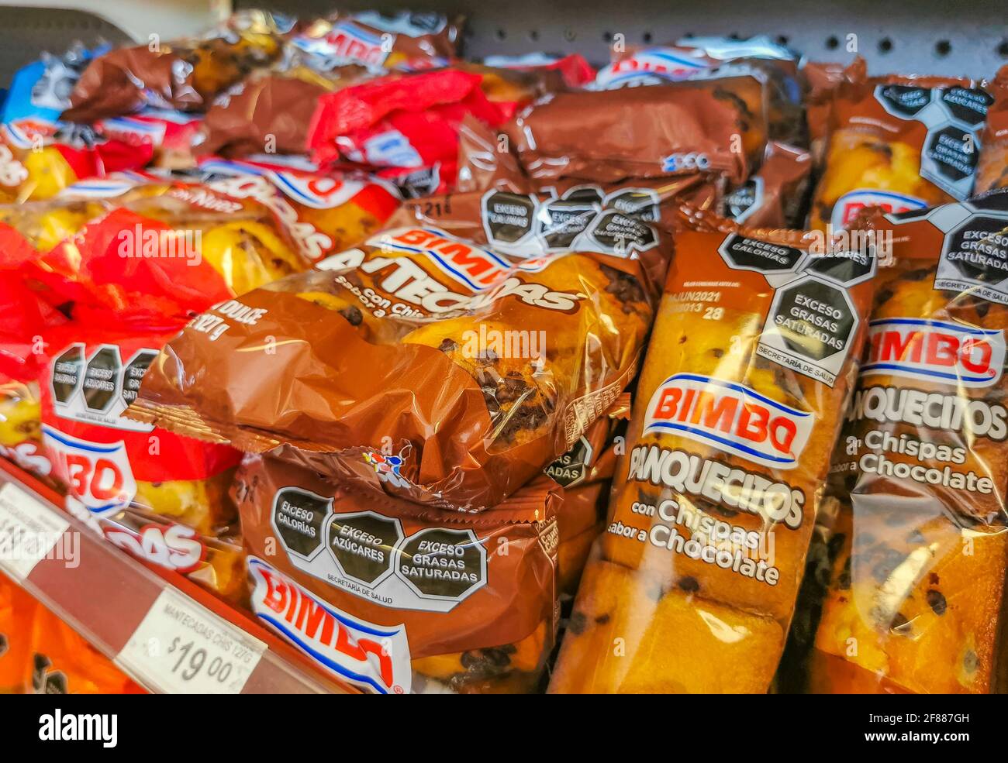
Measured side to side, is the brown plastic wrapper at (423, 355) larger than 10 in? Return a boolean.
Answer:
false
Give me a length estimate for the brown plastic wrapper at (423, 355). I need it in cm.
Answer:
That's around 18.7 cm.
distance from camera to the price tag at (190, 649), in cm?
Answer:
About 38.5 cm.
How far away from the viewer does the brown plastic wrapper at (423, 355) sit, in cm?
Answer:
About 35.0 cm.
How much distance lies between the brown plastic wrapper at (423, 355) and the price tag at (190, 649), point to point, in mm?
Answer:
Best guess: 145 mm.
